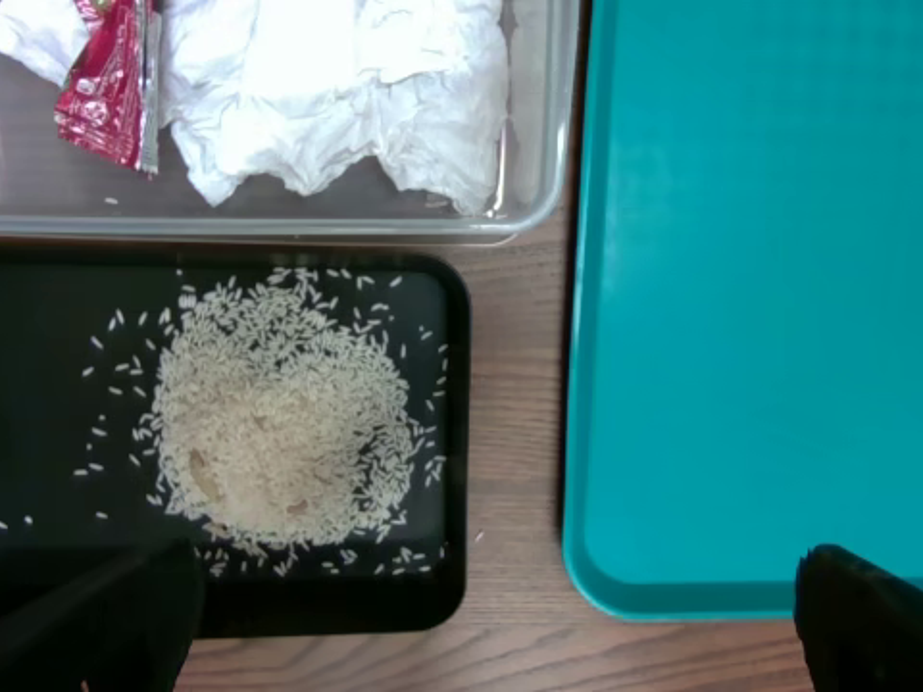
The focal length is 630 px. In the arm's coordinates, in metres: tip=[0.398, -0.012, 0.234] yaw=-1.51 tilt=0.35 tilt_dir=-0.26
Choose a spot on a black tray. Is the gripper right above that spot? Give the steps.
Black tray: at (27, 298)
Spot straight below the gripper: (449, 355)
Error right in the image ≈ -0.207 m
Error up in the image ≈ 0.030 m
Image right, in the arm's axes = (cos(yaw), sin(yaw)) = (cos(-1.51), sin(-1.51)) = (0.061, -0.998)
Image up, in the arm's axes = (-sin(yaw), cos(yaw)) = (0.998, 0.061)
Move = error right · image right + error up · image up = -0.207 · (0.061, -0.998) + 0.030 · (0.998, 0.061) = (0.017, 0.208) m
New position = tip + move = (0.398, -0.012) + (0.017, 0.208) = (0.415, 0.196) m
Distance to move = √(0.017² + 0.208²) = 0.209 m
Lined up (within 0.02 m)? 0.209 ≥ 0.02, so no
